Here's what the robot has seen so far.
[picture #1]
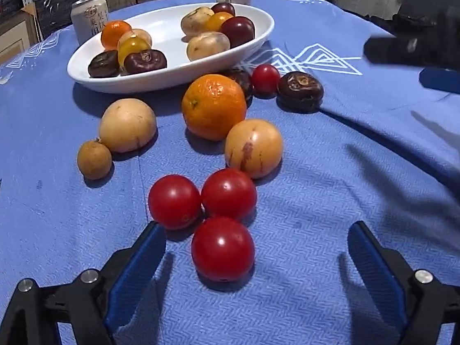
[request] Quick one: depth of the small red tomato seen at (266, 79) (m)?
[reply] 0.217
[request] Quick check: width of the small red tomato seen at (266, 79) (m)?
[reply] 0.026
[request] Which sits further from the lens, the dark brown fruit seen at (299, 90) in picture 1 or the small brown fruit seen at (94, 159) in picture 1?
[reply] dark brown fruit
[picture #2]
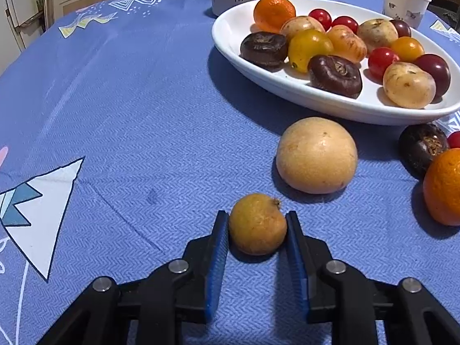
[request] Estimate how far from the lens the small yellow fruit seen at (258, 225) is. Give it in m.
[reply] 0.107
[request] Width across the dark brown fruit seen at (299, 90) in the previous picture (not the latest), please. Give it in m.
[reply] 0.039
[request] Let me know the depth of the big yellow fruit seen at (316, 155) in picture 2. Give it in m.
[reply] 0.121
